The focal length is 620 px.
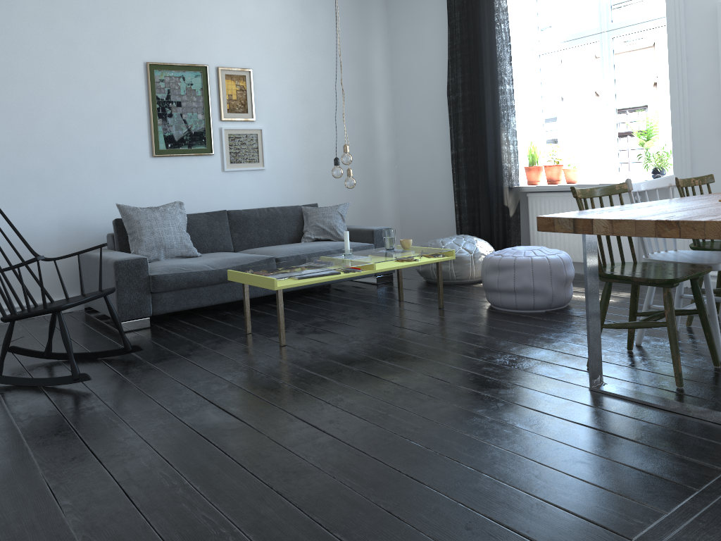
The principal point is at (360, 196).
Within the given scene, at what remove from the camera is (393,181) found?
22.9ft

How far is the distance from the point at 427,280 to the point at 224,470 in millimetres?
3468

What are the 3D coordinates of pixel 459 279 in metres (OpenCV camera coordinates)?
(0.82, 0.68, 5.11)

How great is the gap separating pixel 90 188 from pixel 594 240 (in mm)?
4034

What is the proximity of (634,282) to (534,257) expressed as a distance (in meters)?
1.40

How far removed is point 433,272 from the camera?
5.17 meters

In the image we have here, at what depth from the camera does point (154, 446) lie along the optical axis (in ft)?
7.31

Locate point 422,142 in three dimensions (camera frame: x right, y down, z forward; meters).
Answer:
(0.67, -0.58, 6.63)

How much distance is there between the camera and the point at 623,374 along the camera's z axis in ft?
8.86

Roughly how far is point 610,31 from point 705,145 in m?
1.50

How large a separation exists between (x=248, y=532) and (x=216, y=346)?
201 centimetres

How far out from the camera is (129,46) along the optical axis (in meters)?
5.24

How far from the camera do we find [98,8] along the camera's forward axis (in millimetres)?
5100

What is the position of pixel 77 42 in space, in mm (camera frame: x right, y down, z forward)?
(-2280, -1241, 5000)

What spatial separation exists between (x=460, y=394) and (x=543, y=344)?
846mm

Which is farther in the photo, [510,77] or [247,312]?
[510,77]

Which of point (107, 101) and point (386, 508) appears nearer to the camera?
point (386, 508)

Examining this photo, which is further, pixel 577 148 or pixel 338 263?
pixel 338 263

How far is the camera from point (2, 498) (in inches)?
75.1

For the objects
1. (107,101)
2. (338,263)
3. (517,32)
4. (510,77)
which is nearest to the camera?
(107,101)

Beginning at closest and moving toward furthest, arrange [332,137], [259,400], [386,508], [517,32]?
[386,508] < [259,400] < [517,32] < [332,137]

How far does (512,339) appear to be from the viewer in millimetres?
3368

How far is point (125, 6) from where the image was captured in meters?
5.23
